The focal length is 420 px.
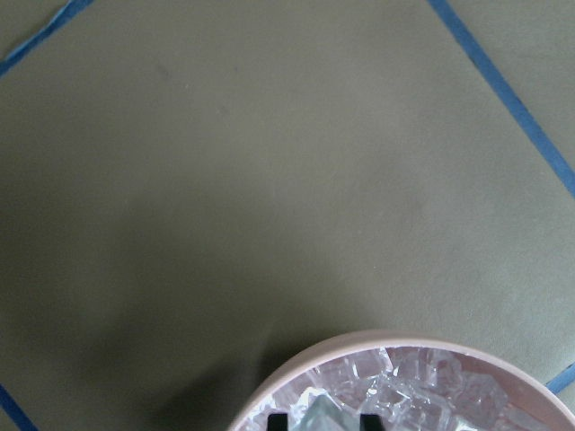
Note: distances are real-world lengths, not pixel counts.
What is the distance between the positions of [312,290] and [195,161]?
0.120 meters

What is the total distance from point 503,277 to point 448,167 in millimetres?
84

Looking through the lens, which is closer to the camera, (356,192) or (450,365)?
(450,365)

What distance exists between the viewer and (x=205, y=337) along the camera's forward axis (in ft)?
0.951

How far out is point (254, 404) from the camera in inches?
7.41

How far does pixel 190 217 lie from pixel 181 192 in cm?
1.8

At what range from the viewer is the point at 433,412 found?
230 mm

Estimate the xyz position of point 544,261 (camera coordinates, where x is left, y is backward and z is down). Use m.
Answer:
(-0.174, -0.283, 0.032)

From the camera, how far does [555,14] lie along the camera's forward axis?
27.5 centimetres

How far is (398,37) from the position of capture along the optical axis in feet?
0.911

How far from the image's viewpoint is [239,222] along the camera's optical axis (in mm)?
286

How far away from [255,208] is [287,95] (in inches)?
3.13

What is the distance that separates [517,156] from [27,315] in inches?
13.98

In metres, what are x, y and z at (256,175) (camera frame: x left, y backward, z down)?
(0.022, -0.284, -0.026)

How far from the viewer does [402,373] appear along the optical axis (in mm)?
231

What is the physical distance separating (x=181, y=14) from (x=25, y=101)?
0.401 feet

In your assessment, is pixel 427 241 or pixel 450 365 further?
pixel 427 241

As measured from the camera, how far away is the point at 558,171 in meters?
0.280

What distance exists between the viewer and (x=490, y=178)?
11.05 inches

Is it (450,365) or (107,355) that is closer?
(450,365)

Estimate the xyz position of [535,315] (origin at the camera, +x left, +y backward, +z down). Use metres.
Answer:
(-0.169, -0.284, 0.070)
